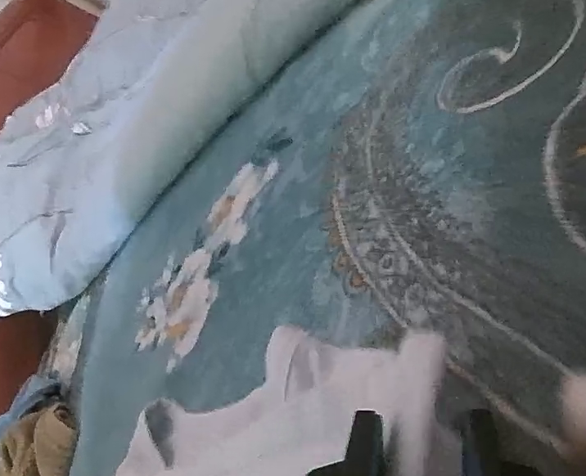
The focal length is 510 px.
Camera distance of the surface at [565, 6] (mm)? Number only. 168
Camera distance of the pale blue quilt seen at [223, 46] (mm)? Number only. 432
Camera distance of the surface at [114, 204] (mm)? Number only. 608
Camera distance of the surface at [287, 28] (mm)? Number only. 385
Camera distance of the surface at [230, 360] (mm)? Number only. 262
